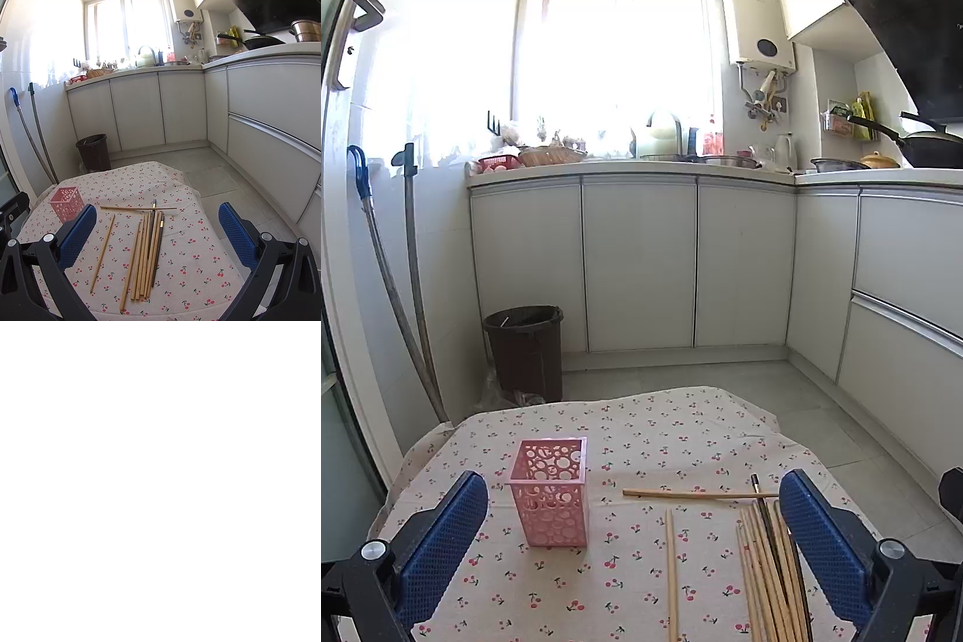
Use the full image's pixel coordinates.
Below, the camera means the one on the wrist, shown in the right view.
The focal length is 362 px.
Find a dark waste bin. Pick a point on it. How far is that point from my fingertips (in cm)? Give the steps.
Where the fingertips would meet: pixel (635, 468), depth ≈ 13.1 cm
Dark waste bin: pixel (527, 350), depth ≈ 103.2 cm
Forward = object depth − fingertip depth = 103.2 − 13.1 = 90.1 cm
Right of the fingertips ≈ -31.9 cm
Down from the fingertips ≈ -10.7 cm
Straight-line distance = √(forward² + right² + down²) = √(90.1² + (-31.9)² + (-10.7)²) = 96.2 cm
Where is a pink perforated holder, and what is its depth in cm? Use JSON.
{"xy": [554, 494], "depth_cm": 32.5}
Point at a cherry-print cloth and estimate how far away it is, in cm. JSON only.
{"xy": [577, 590], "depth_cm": 30.8}
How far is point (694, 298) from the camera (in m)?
1.313
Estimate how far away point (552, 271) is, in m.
1.215
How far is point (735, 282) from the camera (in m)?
1.299
